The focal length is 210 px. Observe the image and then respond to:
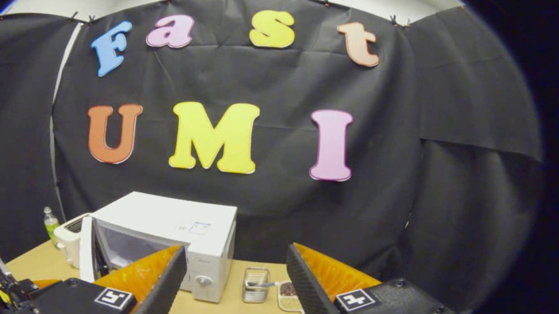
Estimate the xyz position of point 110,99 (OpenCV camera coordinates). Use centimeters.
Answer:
(-65.7, -28.5, 59.2)

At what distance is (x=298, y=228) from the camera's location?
81.3cm

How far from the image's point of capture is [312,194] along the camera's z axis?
2.632ft

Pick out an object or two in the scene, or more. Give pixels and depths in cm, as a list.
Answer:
- microwave [179, 224]: 48.2 cm

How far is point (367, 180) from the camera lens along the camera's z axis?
81.9 cm

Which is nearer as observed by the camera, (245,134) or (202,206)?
(202,206)

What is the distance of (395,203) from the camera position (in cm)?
84.0

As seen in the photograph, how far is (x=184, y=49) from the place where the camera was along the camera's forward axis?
0.698 meters

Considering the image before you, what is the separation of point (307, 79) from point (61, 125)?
104.7 cm

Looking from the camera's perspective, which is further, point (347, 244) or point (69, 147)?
point (347, 244)

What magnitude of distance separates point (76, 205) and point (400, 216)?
1513mm

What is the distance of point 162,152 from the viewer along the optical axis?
0.707m

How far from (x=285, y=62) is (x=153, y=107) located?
576 millimetres

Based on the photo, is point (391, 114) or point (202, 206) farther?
point (391, 114)

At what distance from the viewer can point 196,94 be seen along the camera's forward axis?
0.734 m

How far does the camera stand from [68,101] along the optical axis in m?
0.470

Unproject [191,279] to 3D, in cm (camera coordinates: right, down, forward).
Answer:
(-20.4, 35.2, 39.6)

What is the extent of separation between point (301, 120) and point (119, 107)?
735 mm
